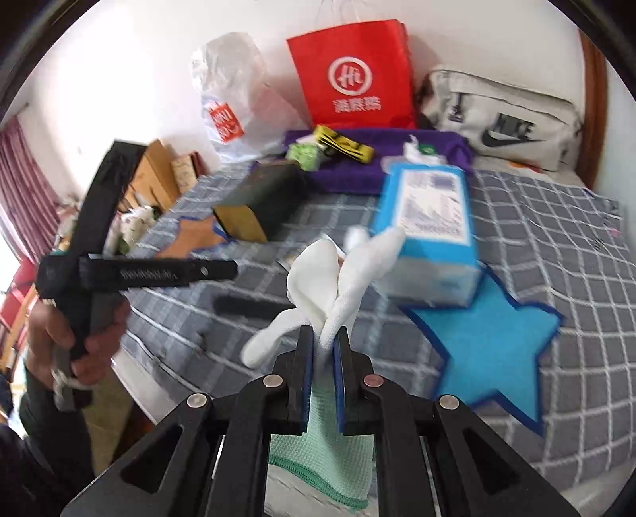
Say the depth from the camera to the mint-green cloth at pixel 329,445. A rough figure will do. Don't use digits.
Eighty-nine millimetres

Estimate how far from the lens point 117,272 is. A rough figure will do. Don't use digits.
One hundred twelve millimetres

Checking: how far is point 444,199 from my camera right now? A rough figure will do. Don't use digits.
Two hundred four millimetres

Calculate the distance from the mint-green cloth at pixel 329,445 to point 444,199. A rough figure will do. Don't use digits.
Two hundred fifteen millimetres

